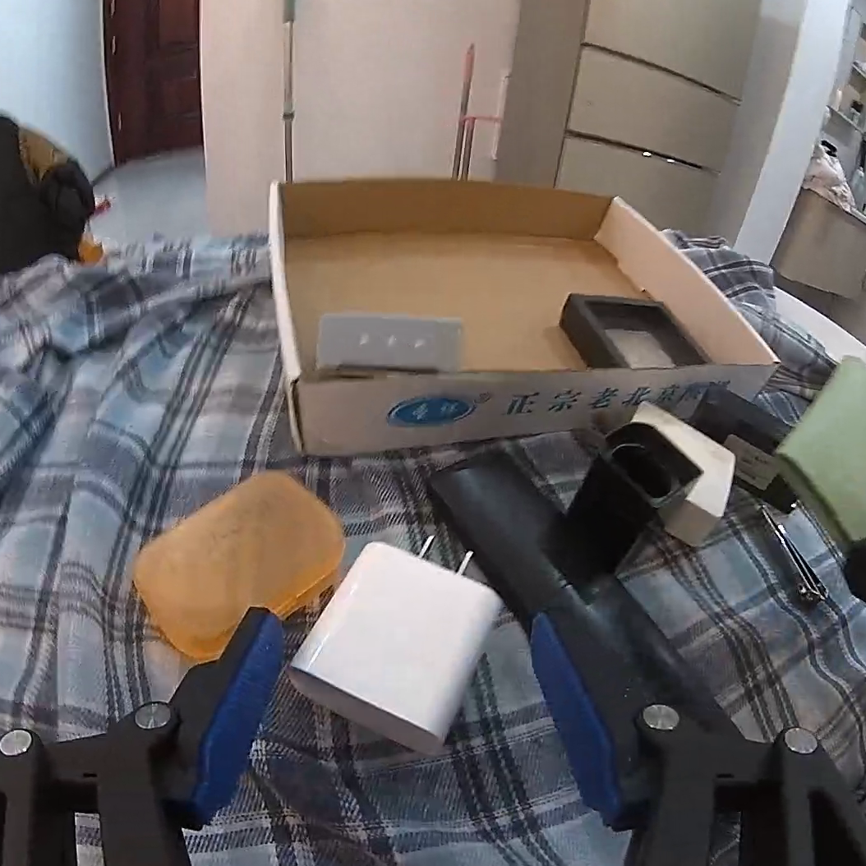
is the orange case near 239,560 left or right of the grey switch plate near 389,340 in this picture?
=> Left.
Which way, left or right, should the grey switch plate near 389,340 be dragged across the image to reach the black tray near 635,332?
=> Right.
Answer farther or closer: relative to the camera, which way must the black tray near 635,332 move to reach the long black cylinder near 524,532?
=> Closer.
